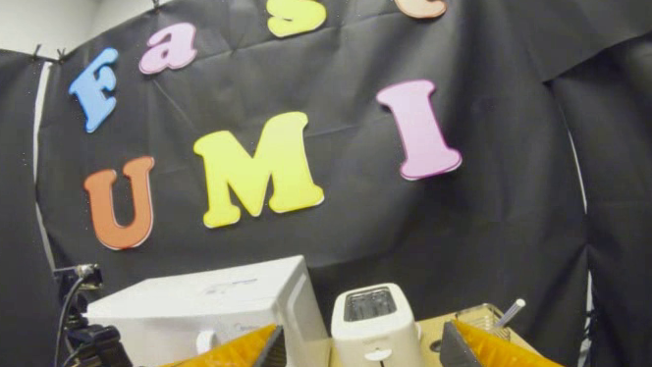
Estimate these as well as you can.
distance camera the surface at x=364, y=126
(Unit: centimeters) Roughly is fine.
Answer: 84 centimeters.
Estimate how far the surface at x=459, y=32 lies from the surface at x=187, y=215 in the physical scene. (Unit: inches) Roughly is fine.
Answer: 40 inches.
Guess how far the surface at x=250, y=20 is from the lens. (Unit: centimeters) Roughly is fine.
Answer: 93 centimeters.
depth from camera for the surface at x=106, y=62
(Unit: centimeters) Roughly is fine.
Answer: 90 centimeters.
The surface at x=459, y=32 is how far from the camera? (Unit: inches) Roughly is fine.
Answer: 32 inches.
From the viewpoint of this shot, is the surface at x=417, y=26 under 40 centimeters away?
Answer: No.
